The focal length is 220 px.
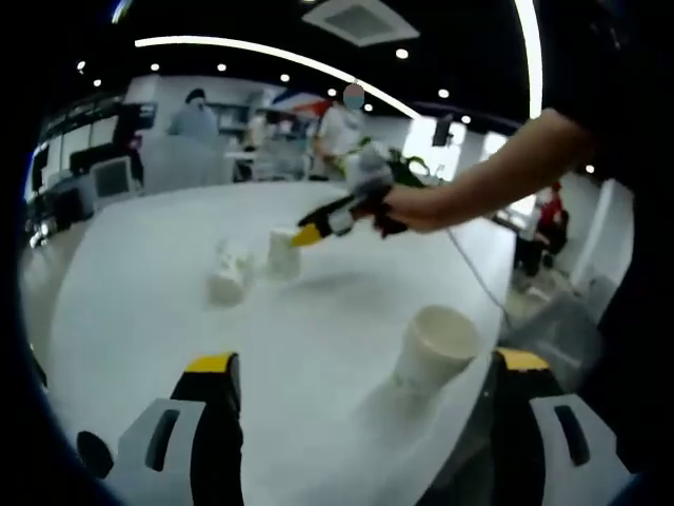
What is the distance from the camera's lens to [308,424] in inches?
6.71

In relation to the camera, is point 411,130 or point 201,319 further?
point 411,130

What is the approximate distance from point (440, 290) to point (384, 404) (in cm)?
30.8

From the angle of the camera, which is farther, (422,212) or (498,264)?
(498,264)

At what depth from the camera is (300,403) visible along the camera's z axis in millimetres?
190

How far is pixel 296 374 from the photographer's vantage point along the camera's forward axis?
221mm

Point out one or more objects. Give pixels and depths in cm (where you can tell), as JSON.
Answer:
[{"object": "white table", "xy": [158, 306]}, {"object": "upright paper cup", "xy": [434, 350], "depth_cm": 16.7}]

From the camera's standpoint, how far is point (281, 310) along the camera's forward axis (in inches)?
12.15

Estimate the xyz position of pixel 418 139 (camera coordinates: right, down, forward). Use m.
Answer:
(1.458, -2.999, 4.954)

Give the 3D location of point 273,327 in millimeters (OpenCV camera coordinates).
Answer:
(-117, 91, 275)

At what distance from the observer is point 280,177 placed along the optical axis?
2286 mm

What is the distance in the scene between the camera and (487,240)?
101.3 centimetres

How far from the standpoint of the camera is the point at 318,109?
478.8cm

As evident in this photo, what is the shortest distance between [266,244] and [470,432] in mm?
510

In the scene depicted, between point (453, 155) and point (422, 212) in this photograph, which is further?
point (453, 155)

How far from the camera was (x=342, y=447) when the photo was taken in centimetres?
15.5

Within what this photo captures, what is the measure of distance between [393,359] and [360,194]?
0.240m

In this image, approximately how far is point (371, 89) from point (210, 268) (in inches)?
208.68
